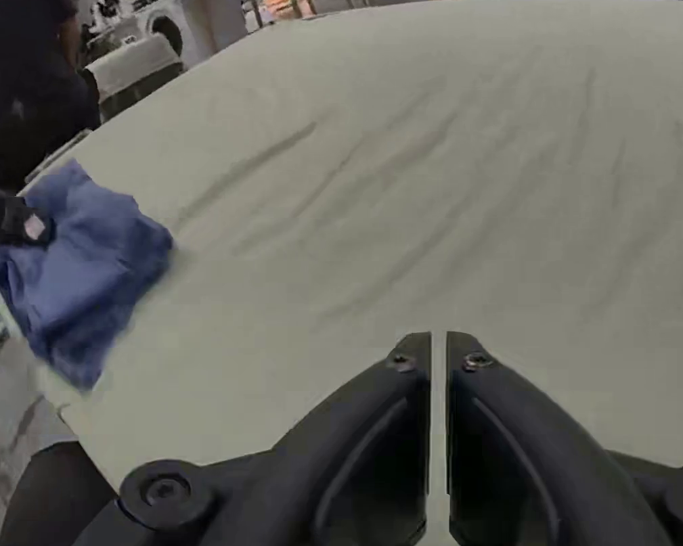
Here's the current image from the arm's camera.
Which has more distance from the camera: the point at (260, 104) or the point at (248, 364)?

point at (260, 104)

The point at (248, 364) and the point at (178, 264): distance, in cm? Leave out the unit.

13.9

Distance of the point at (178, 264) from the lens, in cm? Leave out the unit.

33.2

